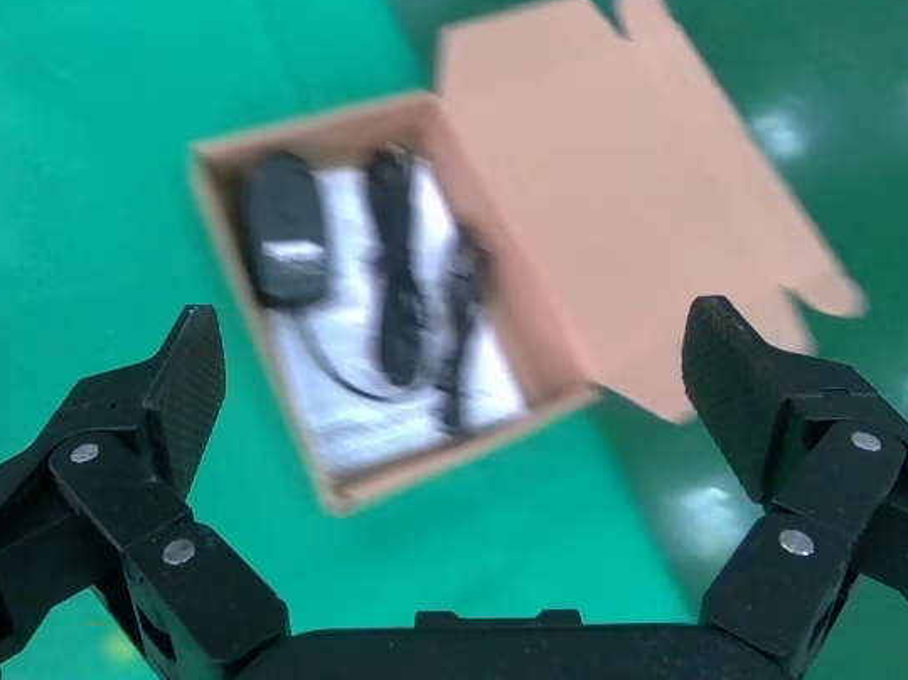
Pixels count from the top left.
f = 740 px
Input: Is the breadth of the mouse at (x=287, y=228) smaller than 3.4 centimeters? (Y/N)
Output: N
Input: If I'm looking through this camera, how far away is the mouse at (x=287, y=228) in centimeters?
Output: ~47.0 centimeters
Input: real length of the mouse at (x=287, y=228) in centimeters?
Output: ~10.6 centimeters
